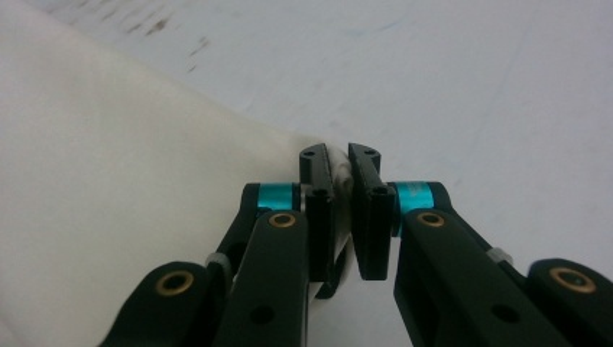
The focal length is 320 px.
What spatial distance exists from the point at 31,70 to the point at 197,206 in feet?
0.42

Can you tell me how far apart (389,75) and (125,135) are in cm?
14.1

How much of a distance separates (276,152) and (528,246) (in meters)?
0.11

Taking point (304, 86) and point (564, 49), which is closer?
point (304, 86)

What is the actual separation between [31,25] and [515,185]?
27.4cm

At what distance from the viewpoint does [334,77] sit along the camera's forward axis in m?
0.17

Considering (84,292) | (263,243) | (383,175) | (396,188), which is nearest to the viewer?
(263,243)

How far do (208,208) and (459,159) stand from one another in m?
0.12

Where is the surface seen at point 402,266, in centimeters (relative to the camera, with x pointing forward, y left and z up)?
(7.4, -2.3, -2.2)

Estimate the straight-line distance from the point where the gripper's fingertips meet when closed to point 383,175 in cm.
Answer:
4.4

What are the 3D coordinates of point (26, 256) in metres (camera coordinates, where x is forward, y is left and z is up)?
(0.121, 0.108, -0.032)

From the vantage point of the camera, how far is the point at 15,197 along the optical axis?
0.13 m

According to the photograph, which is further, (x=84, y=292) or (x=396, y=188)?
(x=84, y=292)

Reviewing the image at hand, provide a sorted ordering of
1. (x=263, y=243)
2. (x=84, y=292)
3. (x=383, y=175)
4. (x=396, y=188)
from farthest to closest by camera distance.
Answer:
(x=383, y=175) → (x=84, y=292) → (x=396, y=188) → (x=263, y=243)

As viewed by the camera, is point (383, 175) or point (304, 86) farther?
point (304, 86)

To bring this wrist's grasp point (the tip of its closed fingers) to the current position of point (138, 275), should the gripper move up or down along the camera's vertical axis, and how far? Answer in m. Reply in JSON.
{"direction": "down", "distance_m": 0.033}

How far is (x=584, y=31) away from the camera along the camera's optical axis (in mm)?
201

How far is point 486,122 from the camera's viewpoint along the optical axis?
0.534ft

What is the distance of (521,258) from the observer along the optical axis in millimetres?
129

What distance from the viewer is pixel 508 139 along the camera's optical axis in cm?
15.8

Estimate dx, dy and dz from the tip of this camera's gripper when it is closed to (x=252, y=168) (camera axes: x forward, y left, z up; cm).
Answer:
(1.6, 3.1, 0.8)

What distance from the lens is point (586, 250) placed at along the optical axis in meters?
0.13

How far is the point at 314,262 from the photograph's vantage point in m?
0.08

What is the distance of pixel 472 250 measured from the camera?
0.203 ft

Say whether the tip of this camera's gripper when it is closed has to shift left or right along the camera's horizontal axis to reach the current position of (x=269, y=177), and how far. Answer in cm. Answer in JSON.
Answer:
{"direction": "left", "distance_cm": 2.3}

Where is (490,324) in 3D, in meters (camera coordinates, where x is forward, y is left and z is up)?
(0.046, -0.027, -0.022)
